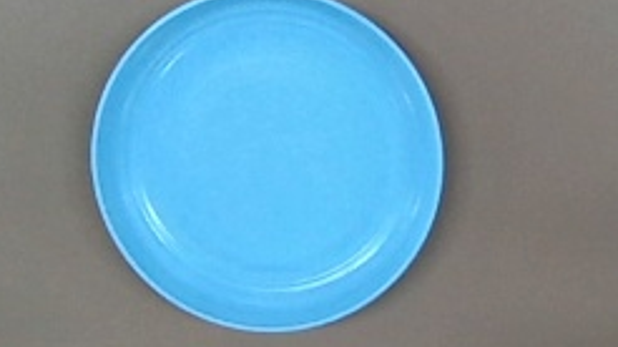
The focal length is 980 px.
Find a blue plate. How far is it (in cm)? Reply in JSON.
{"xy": [267, 159], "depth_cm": 56.4}
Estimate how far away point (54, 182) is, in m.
0.57
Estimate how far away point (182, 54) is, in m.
0.55
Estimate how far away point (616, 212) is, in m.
0.57
